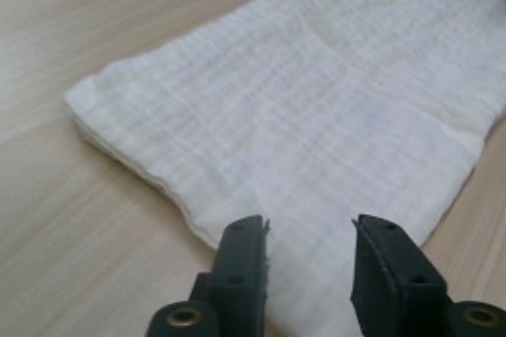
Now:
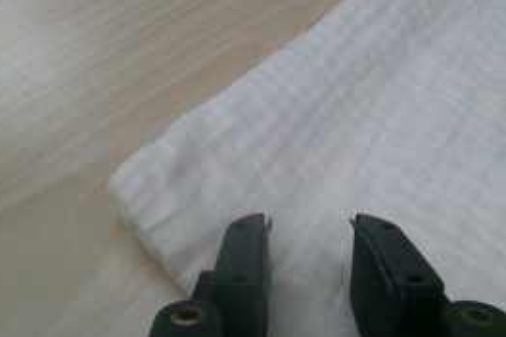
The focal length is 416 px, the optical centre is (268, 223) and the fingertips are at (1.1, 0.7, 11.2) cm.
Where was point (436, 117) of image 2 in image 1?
[313, 77]
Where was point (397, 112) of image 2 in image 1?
[287, 66]
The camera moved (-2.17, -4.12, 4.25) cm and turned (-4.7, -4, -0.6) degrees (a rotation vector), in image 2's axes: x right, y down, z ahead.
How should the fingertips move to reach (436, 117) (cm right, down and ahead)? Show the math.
Same point in image 1: (313, 77)
Lens distortion: small
Without the rotation = (313, 77) rotated by (4.7, 4, 0.6) degrees = (346, 36)
Parallax in x = 346 - 436 = -90 px
Pixels from centre = 346 - 268 = 78 px
Depth = (focal length × move right - pixels from centre × move ahead) / parallax = (416 × (-2.17) - 78 × 4.25) / (-90) = (-902.72 - 331.5) / (-90) = -1234.22 / (-90) = 13.7 cm
Right of the camera = (x - centre x) × depth / focal length = (436 - 268) × 13.7 / 416 = 5.5 cm
Down from the camera = (y - centre y) × depth / focal length = (117 - 223) × 13.7 / 416 = -3.5 cm
Offset = (right, down, depth) - fingertips = (5.5, -3.5, 13.7) - (1.1, 0.7, 11.2) = (4.4, -4.2, 2.5) cm
Would closing now pinch that exact spot? no
